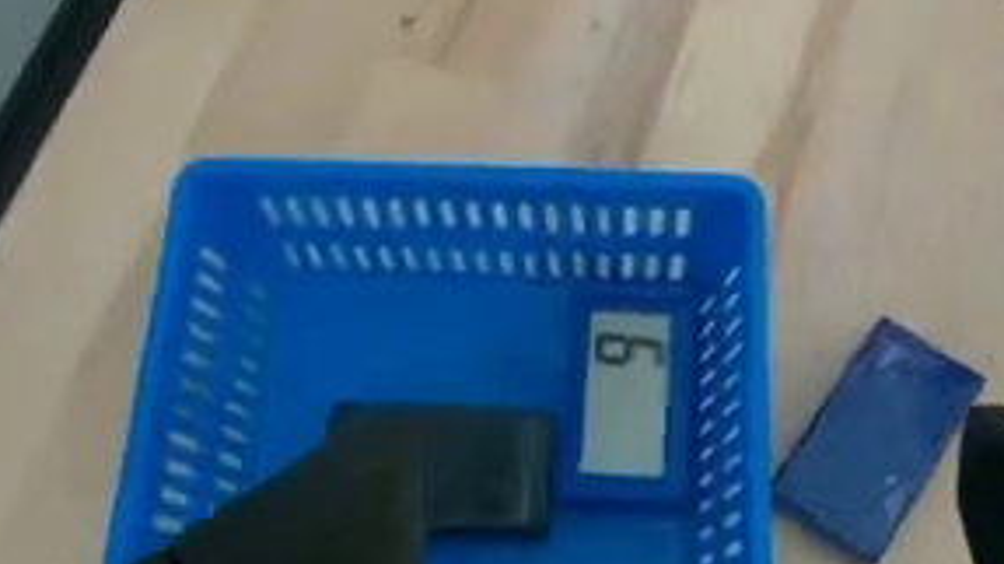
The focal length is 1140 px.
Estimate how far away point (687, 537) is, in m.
0.310
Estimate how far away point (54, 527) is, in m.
0.317
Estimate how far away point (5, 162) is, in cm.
36.0
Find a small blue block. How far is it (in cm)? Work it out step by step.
Position in the image: (876, 439)
Edges: (819, 531), (932, 350)
Span in pixels = sqrt((932 - 819)^2 + (531 - 350)^2) = 213 px
True span: about 5.9 cm
Depth = focal length * true span / span in pixels = 1140 * 5.9 / 213 = 31.6 cm
